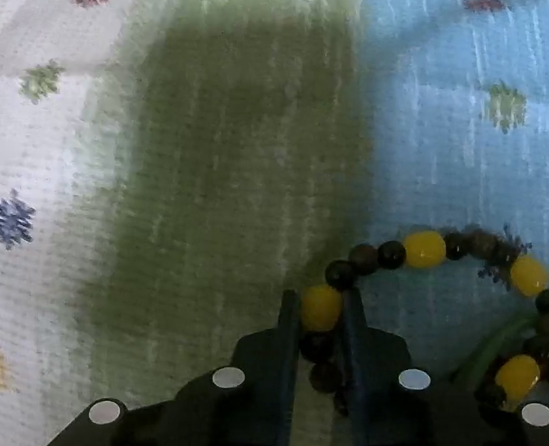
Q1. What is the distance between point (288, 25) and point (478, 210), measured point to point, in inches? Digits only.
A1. 4.0

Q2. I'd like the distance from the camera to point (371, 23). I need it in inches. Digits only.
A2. 5.7

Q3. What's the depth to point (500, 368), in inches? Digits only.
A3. 4.2

